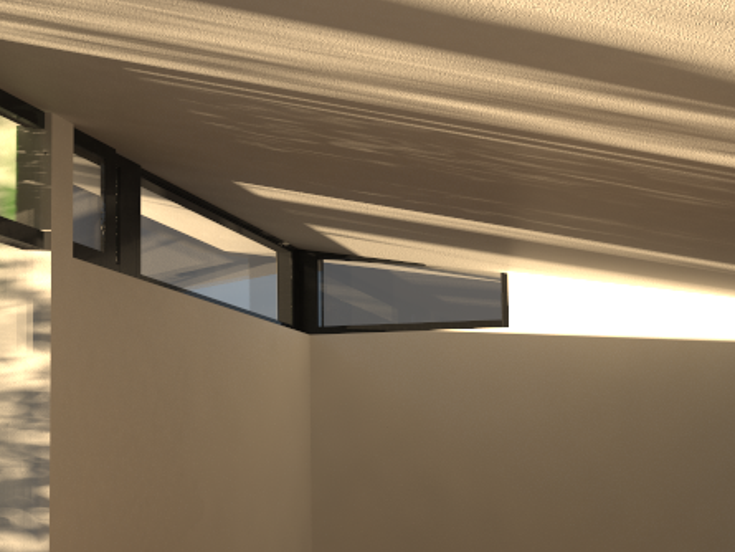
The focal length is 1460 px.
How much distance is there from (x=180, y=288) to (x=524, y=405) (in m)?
2.10

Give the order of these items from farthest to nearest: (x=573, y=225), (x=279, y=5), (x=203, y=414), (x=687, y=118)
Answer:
(x=203, y=414), (x=573, y=225), (x=687, y=118), (x=279, y=5)

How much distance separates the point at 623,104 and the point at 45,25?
1.59m

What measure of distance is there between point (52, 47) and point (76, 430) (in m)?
1.62

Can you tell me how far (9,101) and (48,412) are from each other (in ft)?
3.52

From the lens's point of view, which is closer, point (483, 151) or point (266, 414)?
point (483, 151)

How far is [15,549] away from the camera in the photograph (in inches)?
200

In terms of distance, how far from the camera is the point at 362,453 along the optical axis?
8.04 m

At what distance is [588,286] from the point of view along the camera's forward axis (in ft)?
25.7

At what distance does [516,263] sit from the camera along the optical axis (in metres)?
7.58

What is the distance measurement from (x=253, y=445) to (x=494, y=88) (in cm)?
360

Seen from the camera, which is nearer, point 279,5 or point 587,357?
point 279,5

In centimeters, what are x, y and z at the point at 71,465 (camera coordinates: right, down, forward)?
(-105, 69, 542)

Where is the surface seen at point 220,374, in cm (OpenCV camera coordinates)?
(-67, 46, 688)

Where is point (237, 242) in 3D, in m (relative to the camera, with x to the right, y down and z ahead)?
(-0.64, -0.16, 7.45)

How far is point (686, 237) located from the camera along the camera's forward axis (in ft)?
19.5

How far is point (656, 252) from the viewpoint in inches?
254

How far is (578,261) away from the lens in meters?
7.16

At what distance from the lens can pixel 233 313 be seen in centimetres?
709

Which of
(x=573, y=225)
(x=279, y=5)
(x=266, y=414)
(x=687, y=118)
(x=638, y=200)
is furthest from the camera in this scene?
(x=266, y=414)

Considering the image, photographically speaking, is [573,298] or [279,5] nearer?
[279,5]

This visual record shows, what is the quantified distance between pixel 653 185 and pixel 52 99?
6.80 feet

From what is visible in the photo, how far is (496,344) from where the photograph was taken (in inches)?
312
